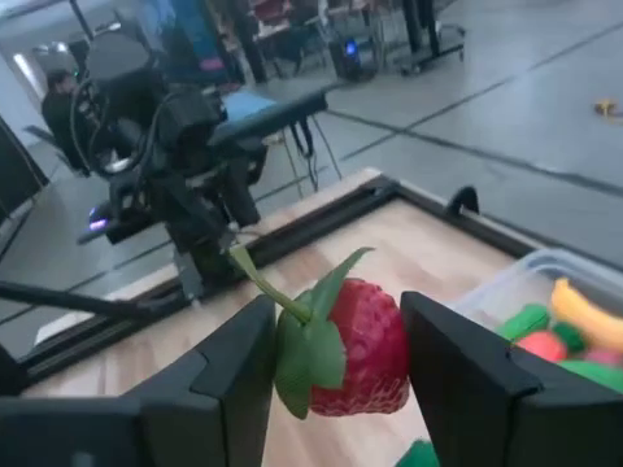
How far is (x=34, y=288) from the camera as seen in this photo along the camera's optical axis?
62.7 centimetres

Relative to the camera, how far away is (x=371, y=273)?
642mm

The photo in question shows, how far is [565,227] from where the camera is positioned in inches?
75.94

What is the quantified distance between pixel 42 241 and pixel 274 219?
391.5 cm

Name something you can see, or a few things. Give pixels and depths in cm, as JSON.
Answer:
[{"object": "strawberry", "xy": [352, 349], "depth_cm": 9.1}]

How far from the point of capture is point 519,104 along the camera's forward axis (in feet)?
10.575

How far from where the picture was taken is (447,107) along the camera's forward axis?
3.639 meters

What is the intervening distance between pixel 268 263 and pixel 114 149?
360 mm

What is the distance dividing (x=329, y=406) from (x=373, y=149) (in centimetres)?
337.8

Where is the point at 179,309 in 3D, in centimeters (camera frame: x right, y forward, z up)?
(-22.5, 71.2, -13.0)

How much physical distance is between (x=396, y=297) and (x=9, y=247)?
185.49 inches

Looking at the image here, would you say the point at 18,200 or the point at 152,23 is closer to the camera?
the point at 152,23

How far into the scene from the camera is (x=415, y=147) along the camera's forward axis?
10.384 feet

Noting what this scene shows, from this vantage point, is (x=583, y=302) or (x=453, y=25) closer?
(x=583, y=302)

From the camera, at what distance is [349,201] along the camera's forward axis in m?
0.826

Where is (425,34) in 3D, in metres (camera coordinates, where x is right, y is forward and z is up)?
(1.327, 4.973, 2.331)

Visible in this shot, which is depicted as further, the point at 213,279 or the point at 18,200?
the point at 18,200

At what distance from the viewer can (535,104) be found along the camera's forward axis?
3.129 meters
